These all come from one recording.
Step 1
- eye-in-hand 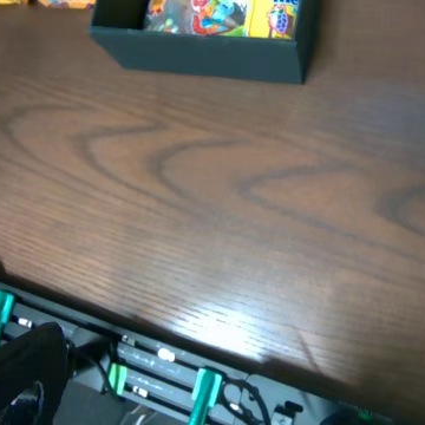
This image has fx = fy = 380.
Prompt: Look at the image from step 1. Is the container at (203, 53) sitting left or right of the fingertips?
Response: left

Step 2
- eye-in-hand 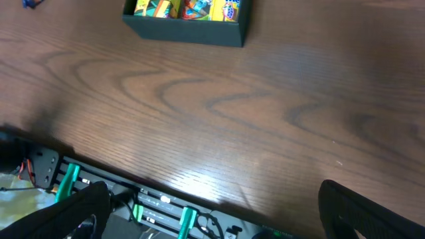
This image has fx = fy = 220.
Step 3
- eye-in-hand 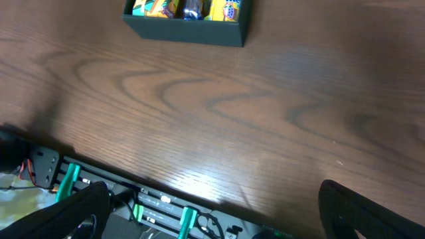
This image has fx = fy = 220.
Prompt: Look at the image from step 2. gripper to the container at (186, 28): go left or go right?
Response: left

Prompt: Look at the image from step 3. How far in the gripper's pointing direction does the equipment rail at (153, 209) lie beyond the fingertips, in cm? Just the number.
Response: 19.2

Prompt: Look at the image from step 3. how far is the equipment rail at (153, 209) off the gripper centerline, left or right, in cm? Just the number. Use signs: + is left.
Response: 9.8

